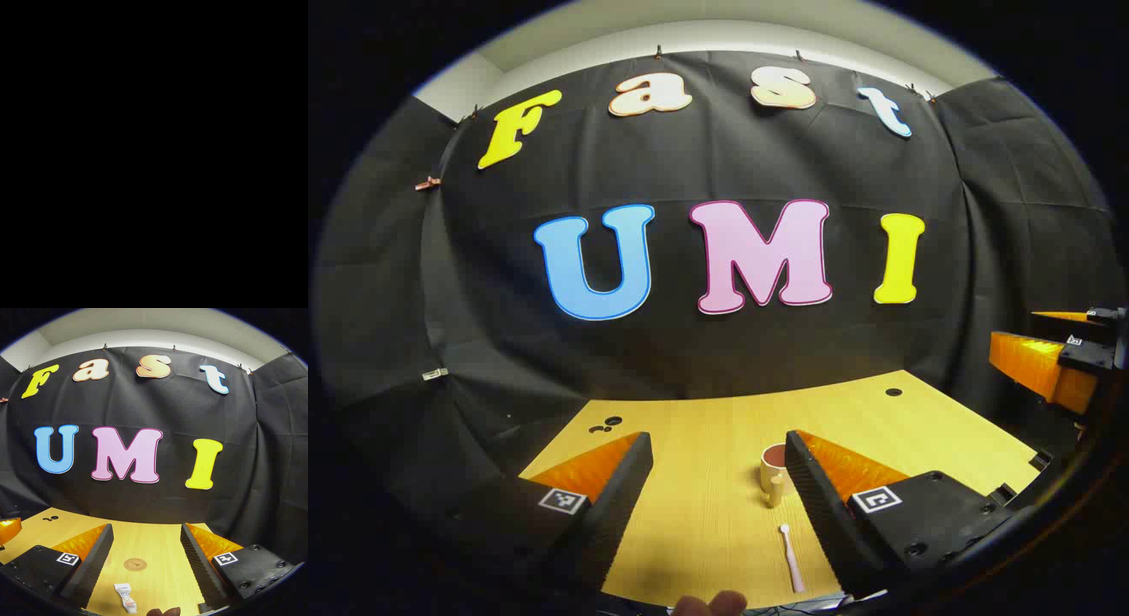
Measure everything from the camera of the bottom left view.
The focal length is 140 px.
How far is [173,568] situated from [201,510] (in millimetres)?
439

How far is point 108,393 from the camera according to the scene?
636 mm

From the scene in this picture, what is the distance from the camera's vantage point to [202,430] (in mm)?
682

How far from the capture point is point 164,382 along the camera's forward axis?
65.0 cm

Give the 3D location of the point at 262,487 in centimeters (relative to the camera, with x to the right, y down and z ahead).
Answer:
(66.1, 16.6, 61.9)

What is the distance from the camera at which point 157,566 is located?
0.364 metres

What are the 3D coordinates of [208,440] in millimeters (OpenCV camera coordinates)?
(292, -132, 684)

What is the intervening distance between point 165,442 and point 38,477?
85.2 cm

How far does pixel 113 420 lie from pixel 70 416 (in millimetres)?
272

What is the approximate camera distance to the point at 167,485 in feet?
2.317

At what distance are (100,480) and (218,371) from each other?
1.100m

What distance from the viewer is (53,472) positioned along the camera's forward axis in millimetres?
668

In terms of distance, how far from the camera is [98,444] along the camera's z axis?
2.183ft

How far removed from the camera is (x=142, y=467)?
69.0cm

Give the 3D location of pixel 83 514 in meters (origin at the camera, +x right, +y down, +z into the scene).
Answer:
(-0.449, 0.385, 0.734)

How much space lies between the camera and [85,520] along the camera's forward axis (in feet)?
2.187

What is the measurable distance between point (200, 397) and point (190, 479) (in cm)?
52.7

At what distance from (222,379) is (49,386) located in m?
1.156

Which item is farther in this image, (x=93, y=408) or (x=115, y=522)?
(x=115, y=522)

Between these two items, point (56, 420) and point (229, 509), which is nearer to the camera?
point (56, 420)
